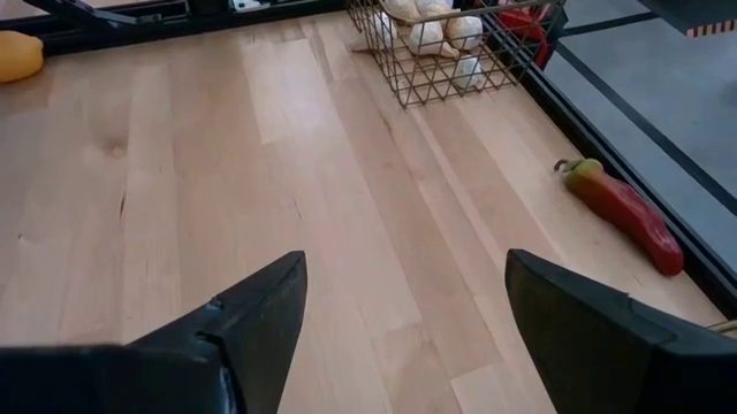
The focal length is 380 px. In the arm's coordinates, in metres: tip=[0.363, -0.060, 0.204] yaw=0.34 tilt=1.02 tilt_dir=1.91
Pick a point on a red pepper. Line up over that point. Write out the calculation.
Red pepper: pixel (610, 197)
Where the gripper would land: (383, 403)
Error right in the picture ≈ 0.215 m
Error up in the picture ≈ 0.168 m
Picture right, in the arm's axes = (cos(yaw), sin(yaw)) = (cos(0.34), sin(0.34)) = (0.943, 0.333)
Picture up, in the arm's axes = (-sin(yaw), cos(yaw)) = (-0.333, 0.943)
Move = error right × picture right + error up × picture up = 0.215 × (0.943, 0.333) + 0.168 × (-0.333, 0.943) = (0.147, 0.230) m
Goal = tip + move = (0.363, -0.060) + (0.147, 0.230) = (0.510, 0.170) m
Distance to move = √(0.147² + 0.230²) = 0.273 m
Lined up already (within 0.02 m)? 0.273 ≥ 0.02, so no
